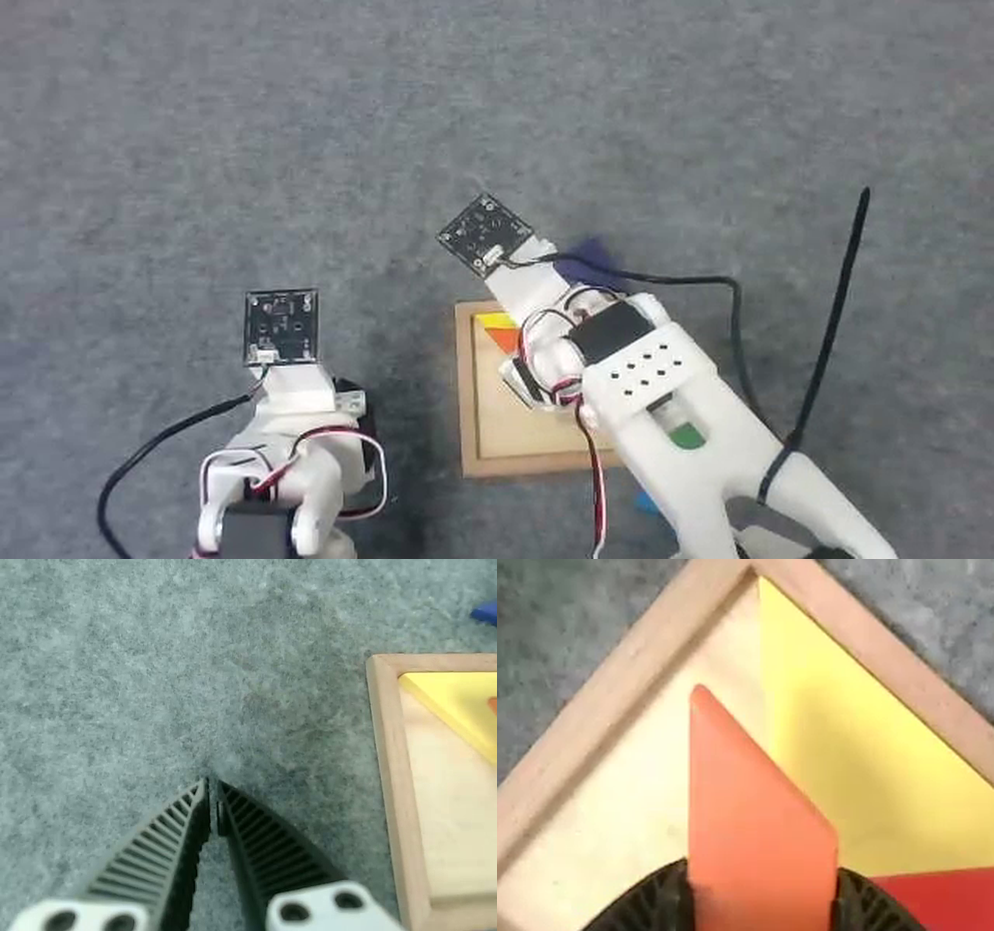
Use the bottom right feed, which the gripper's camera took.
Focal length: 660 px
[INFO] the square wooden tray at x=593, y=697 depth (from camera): 14.9 cm.
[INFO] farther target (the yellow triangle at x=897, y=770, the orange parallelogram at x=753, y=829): The yellow triangle.
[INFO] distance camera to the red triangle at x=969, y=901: 15.4 cm.
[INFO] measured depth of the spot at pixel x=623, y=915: 10.9 cm.
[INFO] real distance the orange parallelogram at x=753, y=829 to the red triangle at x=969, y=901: 6.4 cm.
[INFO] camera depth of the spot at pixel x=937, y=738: 15.1 cm.
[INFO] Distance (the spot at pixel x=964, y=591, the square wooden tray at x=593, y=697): 8.9 cm.
